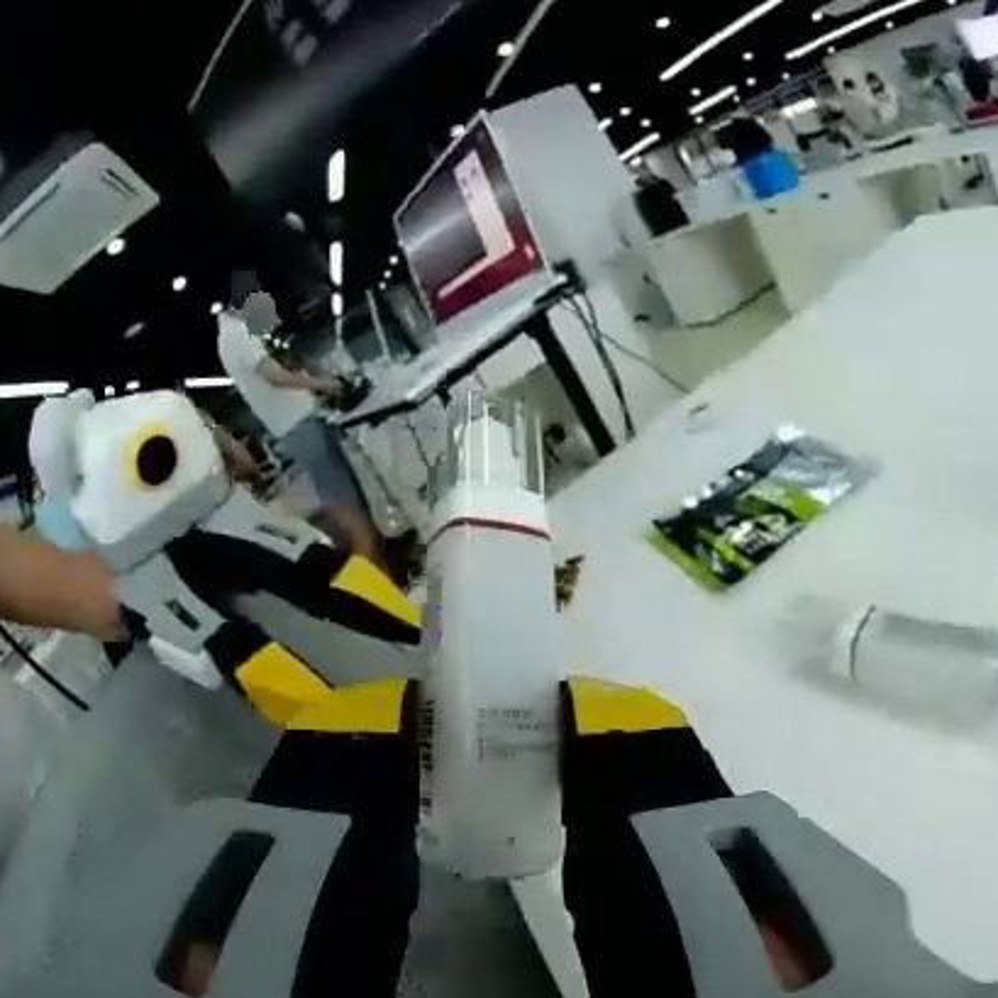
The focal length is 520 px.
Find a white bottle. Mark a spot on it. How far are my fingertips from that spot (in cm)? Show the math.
Where the fingertips would meet: at (533, 667), depth ≈ 12.8 cm
White bottle: at (486, 613), depth ≈ 11.0 cm
Ahead = object depth - fingertip depth = 11.0 - 12.8 = -1.8 cm
Right of the fingertips ≈ -1.2 cm
Down from the fingertips ≈ -2.1 cm
Straight-line distance = √(ahead² + right² + down²) = √((-1.8)² + (-1.2)² + (-2.1)²) = 3.0 cm
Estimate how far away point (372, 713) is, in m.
0.09
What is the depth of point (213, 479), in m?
0.22
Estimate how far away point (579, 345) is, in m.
2.07
